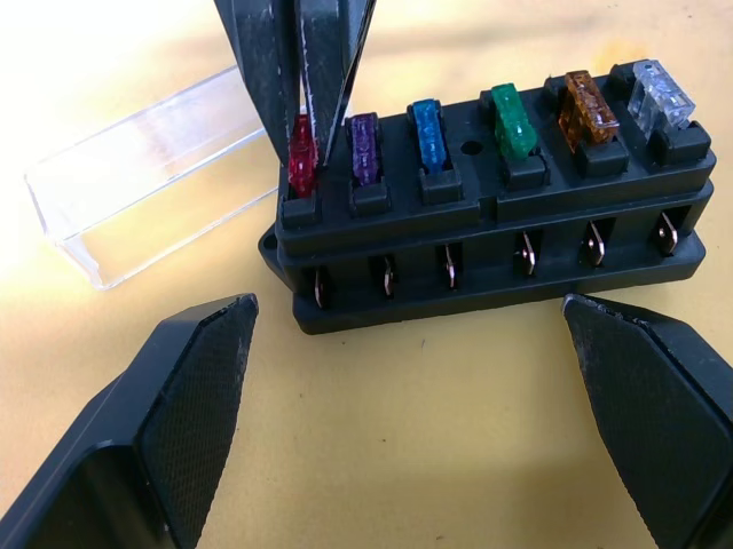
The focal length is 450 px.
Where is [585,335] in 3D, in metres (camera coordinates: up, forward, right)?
(-0.013, 0.090, 0.045)

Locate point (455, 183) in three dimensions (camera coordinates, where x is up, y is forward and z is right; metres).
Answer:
(0.018, 0.091, 0.019)

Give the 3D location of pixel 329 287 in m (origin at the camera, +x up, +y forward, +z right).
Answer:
(-0.004, 0.106, -0.008)

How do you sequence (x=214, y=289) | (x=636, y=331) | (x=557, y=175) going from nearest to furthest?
(x=636, y=331), (x=557, y=175), (x=214, y=289)

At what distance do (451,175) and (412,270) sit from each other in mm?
23

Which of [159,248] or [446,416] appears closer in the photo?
[446,416]

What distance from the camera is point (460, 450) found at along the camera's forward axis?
3.64 inches

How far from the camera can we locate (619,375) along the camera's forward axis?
78mm

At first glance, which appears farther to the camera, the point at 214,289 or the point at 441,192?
the point at 214,289

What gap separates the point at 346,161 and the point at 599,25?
128mm

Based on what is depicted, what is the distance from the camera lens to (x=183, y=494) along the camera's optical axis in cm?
6.3

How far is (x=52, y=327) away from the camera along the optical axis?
133 mm

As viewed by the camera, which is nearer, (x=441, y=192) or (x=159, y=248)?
(x=441, y=192)

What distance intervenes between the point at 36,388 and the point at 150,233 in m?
0.054

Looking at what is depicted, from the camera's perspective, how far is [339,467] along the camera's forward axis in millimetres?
95

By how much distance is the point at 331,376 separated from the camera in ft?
0.354

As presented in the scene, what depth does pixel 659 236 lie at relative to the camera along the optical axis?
0.328 feet

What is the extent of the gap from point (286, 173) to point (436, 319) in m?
0.051

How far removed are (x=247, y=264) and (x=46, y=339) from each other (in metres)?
0.064

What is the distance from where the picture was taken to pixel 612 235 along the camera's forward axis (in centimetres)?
9.9

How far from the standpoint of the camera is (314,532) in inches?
3.51

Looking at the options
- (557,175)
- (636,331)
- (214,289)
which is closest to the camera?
(636,331)
